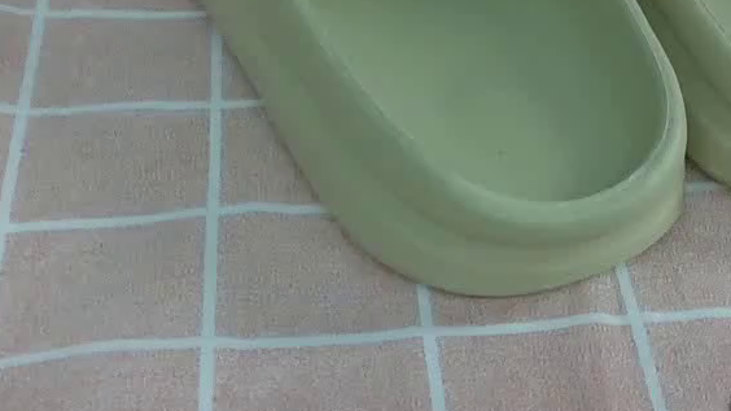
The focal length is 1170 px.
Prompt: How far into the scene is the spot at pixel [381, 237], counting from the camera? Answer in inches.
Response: 10.2 inches

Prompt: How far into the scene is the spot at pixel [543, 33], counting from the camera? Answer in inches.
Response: 11.5 inches

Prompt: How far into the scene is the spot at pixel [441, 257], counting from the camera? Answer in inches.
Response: 10.0 inches

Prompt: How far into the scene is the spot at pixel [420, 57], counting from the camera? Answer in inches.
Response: 11.7 inches

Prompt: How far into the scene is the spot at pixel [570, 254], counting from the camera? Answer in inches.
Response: 10.0 inches

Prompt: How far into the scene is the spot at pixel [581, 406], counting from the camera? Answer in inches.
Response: 9.4 inches

